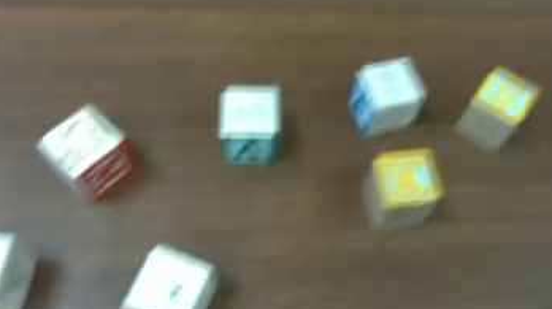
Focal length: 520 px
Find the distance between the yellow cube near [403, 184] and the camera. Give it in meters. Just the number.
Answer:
0.263
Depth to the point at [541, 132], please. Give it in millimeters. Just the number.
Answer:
319
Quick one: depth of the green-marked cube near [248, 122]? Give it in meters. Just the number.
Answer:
0.280
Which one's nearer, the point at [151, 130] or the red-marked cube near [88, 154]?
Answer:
red-marked cube near [88, 154]
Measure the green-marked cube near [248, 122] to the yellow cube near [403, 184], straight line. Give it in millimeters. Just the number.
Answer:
89
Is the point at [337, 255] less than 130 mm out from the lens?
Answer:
No.
